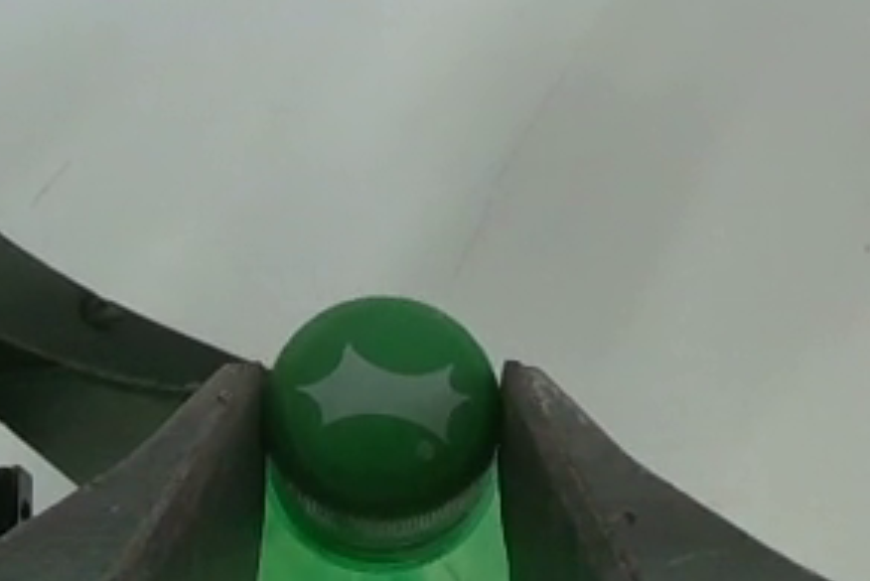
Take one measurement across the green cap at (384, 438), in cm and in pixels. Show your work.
True span ≈ 3.1 cm
Endpoints: (384, 299), (384, 546)
Span in pixels = 546 - 299 = 247 px
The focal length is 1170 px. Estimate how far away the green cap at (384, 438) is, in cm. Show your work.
Distance from the camera = focal length · true span / span in pixels = 1170 · 3.1 / 247 = 14.7 cm
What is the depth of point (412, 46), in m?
0.578
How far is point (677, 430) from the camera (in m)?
0.450
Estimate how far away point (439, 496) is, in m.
0.142
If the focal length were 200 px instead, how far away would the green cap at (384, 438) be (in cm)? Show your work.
Distance from the camera = focal length · true span / span in pixels = 200 · 3.1 / 247 = 2.5 cm
